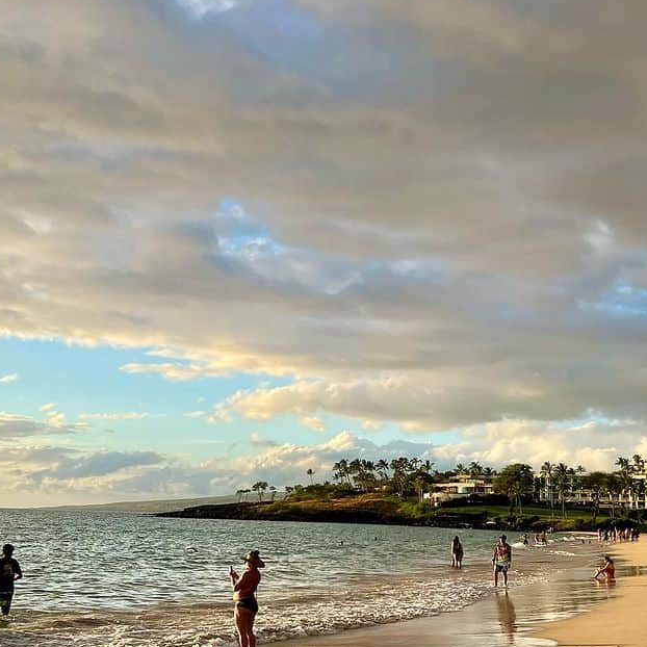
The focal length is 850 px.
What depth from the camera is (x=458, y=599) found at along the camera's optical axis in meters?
29.7

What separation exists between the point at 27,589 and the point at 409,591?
14202mm

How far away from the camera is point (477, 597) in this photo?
101 feet

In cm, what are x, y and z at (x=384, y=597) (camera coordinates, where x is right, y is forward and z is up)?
(215, 2959, -971)

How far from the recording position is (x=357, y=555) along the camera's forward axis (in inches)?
2439

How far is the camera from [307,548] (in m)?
72.7

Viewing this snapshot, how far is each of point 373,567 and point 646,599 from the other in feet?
73.4

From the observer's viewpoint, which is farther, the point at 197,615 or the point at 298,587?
the point at 298,587

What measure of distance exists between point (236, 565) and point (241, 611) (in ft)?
119

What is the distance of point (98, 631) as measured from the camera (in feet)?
62.7

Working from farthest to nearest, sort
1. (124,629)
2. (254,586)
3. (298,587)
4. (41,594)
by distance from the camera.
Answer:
(298,587)
(41,594)
(124,629)
(254,586)

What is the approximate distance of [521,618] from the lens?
923 inches

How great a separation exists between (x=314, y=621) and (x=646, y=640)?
27.0 ft

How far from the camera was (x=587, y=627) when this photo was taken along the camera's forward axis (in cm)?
2043

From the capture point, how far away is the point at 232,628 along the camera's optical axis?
1960cm

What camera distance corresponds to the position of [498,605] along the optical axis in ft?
89.9

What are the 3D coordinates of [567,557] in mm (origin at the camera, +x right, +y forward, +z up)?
(19982, 68670, -19238)

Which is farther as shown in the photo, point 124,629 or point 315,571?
point 315,571

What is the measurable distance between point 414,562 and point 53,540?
124ft

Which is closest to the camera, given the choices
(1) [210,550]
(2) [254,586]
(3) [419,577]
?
(2) [254,586]

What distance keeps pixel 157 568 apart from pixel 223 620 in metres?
23.1

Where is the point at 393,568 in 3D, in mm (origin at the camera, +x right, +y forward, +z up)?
(4011, 47914, -14042)

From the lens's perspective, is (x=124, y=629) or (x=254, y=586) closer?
(x=254, y=586)
